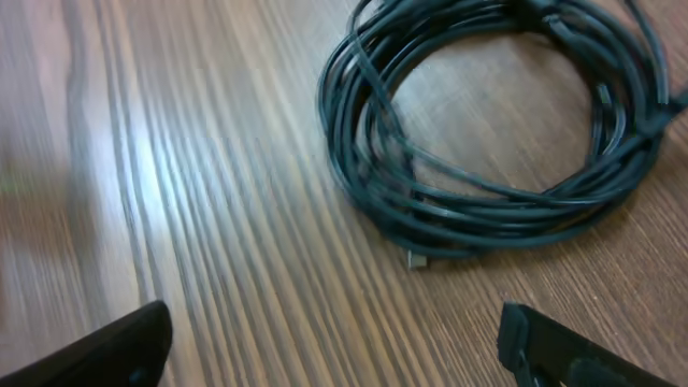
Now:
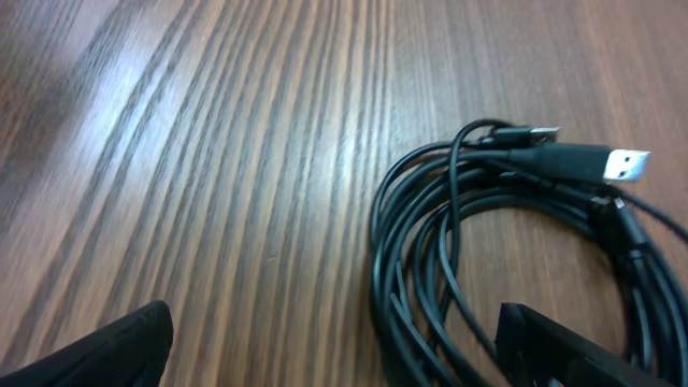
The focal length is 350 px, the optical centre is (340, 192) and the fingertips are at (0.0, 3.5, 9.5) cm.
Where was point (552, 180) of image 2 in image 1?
[449, 4]
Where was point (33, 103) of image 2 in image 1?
[64, 203]
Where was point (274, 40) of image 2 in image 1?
[182, 48]
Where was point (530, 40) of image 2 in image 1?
out of view
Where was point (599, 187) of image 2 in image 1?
out of view
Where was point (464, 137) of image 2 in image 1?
[359, 22]
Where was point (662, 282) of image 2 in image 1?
[594, 22]
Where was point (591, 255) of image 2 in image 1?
[528, 43]
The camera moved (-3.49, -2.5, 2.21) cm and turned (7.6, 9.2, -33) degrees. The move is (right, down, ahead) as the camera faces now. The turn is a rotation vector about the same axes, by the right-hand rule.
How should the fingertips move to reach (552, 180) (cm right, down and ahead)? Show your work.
Same point in image 1: (449, 4)
Lens distortion: small
With the camera's turn undone = (449, 4) rotated by (-7.6, -9.2, 33) degrees = (452, 130)
Disparity in x = 452 − 552 = -100 px
Pixels from centre = 452 − 340 = 112 px
Depth = (focal length × move right − pixels from centre × move ahead) / disparity = (350 × (-3.49) − 112 × 2.21) / (-100) = (-1221.5 − 247.52) / (-100) = -1469.02 / (-100) = 14.7 cm
Right of the camera = (x − centre x) × depth / focal length = (552 − 340) × 14.7 / 350 = 8.9 cm
Down from the camera = (y − centre y) × depth / focal length = (180 − 192) × 14.7 / 350 = -0.5 cm
From the fingertips = (right, down, depth) − fingertips = (8.9, -0.5, 14.7) − (0.0, 3.5, 9.5) = (8.9, -4.0, 5.2) cm
Between the fingers? no
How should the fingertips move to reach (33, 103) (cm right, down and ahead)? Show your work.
Same point in image 1: (64, 203)
Lens distortion: small
With the camera's turn undone = (64, 203) rotated by (-7.6, -9.2, 33) degrees = (1, 62)
Disparity in y = 62 − 103 = -41 px
Pixels from centre = 62 − 192 = -130 px
Depth = (focal length × move down − pixels from centre × move ahead) / disparity = (350 × (-2.5) − (-130) × 2.21) / (-41) = (-875 − (-287.3)) / (-41) = -587.7 / (-41) = 14.3 cm
Right of the camera ≈ -12.7 cm
Down from the camera ≈ -3.7 cm
From the fingertips = (right, down, depth) − fingertips = (-12.7, -3.7, 14.3) − (0.0, 3.5, 9.5) = (-12.7, -7.2, 4.8) cm
Between the fingers? no
